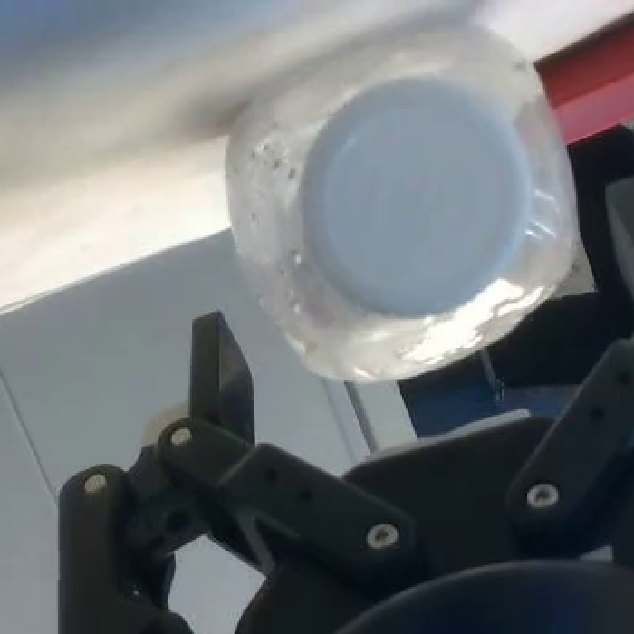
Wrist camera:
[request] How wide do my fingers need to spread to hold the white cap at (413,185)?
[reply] about 1.2 in
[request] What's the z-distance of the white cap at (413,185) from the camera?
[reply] about 5.6 in
